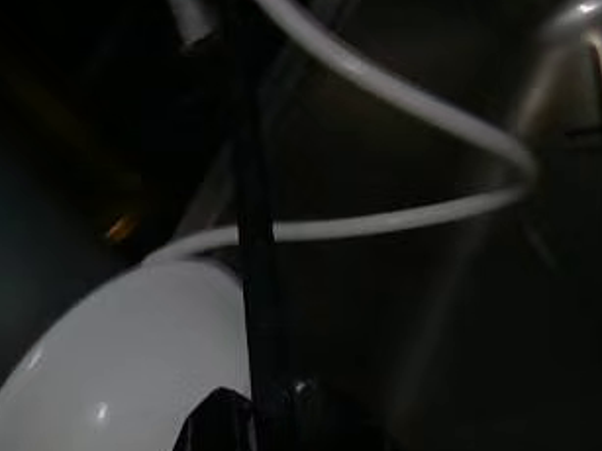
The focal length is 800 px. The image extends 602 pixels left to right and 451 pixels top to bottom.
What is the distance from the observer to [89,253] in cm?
37.9

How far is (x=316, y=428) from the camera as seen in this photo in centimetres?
8.8

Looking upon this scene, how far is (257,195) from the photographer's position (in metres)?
0.128

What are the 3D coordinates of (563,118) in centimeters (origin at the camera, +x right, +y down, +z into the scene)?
(19.6, -7.8, 63.6)

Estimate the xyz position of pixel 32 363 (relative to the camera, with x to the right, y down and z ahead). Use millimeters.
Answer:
(-116, 59, 331)

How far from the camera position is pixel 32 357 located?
331mm

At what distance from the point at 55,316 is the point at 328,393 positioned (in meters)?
0.288

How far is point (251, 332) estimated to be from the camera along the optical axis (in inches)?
4.43

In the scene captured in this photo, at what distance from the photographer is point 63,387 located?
1.087ft

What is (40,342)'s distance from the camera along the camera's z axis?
0.334 meters

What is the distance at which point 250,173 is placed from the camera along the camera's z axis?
0.131 m

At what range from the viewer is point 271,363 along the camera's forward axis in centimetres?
10.6

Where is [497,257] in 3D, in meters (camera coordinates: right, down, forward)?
(0.138, 0.024, 0.587)

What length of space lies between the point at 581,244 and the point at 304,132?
212 millimetres

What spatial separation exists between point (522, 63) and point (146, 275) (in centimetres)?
42.5

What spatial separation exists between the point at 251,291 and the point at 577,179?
1.733 feet

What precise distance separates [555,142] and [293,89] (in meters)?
0.251
